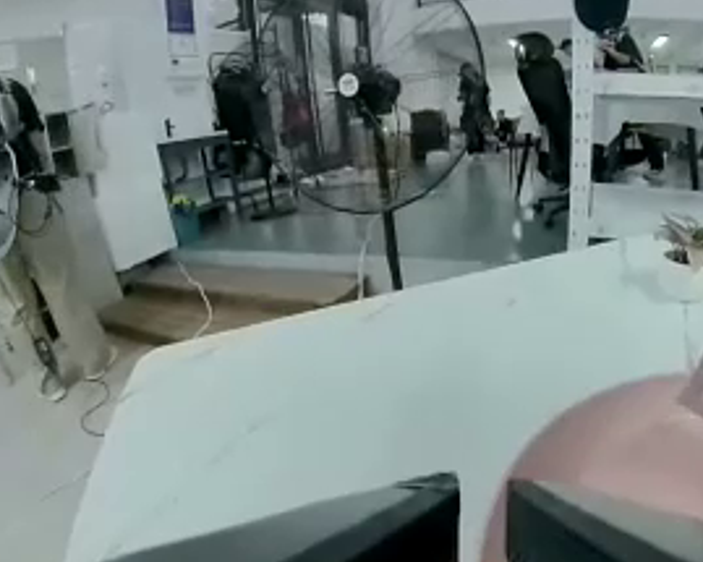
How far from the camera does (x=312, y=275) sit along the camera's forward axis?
2170 millimetres

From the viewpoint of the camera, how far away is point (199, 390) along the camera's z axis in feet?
1.088

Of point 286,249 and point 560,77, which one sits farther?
point 286,249

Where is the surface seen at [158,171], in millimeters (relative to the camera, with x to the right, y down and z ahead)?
(-1411, -772, 2846)

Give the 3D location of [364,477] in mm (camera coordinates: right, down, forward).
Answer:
(3, 111, 215)

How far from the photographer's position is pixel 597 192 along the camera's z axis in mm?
1157

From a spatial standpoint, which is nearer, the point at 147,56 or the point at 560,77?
the point at 560,77

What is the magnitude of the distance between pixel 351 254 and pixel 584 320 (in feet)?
6.277

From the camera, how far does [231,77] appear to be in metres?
3.730

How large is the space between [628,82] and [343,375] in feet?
2.973

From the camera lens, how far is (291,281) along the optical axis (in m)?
2.154

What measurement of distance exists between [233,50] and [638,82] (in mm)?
4287

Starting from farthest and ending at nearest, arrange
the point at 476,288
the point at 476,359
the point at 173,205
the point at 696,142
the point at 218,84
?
1. the point at 218,84
2. the point at 173,205
3. the point at 696,142
4. the point at 476,288
5. the point at 476,359

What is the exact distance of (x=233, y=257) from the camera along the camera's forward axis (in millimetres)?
2653

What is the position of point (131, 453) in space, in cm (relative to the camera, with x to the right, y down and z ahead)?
(-16.2, 11.8, 27.0)

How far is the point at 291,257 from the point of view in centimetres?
234.9

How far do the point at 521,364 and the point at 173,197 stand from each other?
3.231 meters

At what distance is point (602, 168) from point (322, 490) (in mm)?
2013

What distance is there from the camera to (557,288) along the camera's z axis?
0.382 metres

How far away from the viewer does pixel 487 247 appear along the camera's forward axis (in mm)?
2007

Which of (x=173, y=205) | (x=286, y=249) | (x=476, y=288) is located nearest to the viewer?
(x=476, y=288)

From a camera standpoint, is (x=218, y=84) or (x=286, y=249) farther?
(x=218, y=84)

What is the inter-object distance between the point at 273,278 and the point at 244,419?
78.49 inches
